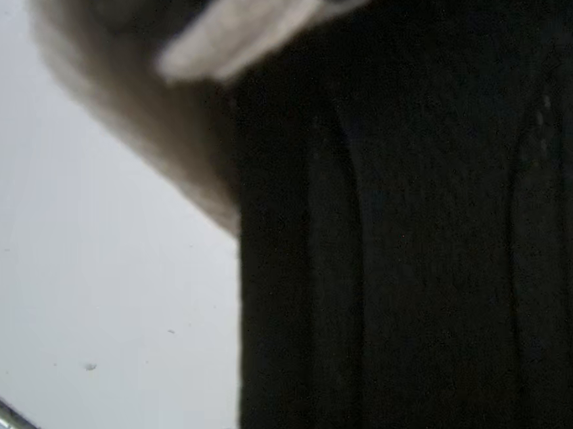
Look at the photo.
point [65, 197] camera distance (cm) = 19.0
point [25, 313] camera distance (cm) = 21.7
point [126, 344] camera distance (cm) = 20.9
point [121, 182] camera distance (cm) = 18.1
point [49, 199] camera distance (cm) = 19.3
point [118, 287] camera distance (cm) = 19.9
